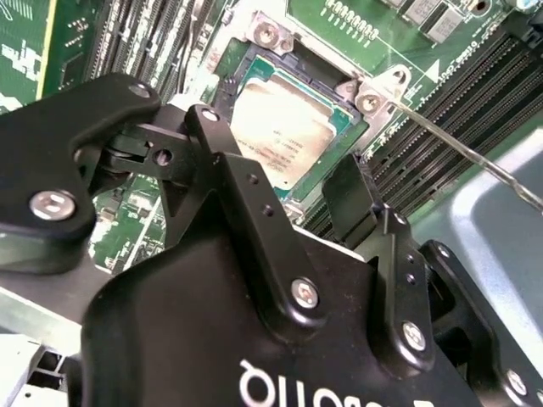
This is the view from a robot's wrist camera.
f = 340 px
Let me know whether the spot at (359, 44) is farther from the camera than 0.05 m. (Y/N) Y
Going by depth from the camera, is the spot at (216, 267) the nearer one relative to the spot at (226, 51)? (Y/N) Y
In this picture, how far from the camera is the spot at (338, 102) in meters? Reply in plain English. From the lens, the spot at (338, 102) is about 0.131 m away.
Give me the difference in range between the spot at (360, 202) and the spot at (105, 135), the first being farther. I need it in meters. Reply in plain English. The depth gap between the spot at (105, 135) and the farther spot at (360, 202) is 0.044 m.
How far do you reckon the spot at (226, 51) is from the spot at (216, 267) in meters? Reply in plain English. Straight-line distance, the spot at (226, 51) to the spot at (216, 267): 0.088 m.
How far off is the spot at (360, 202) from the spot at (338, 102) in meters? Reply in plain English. Straight-line distance, the spot at (338, 102) to the spot at (360, 202): 0.040 m.
